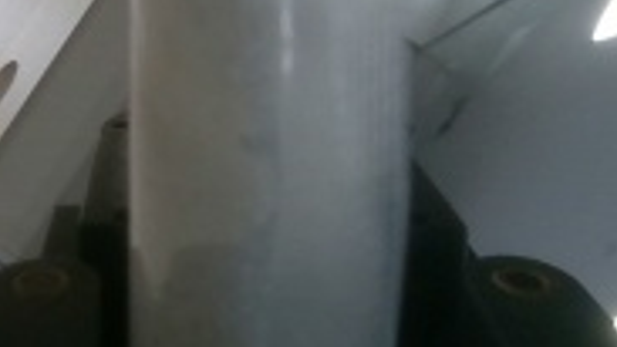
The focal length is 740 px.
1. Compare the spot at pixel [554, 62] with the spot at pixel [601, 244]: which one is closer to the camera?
the spot at pixel [601, 244]
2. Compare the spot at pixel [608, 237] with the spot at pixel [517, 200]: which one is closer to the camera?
the spot at pixel [608, 237]
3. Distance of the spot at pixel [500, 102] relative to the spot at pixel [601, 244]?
around 0.89 m
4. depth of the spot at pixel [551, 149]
around 3.09 m
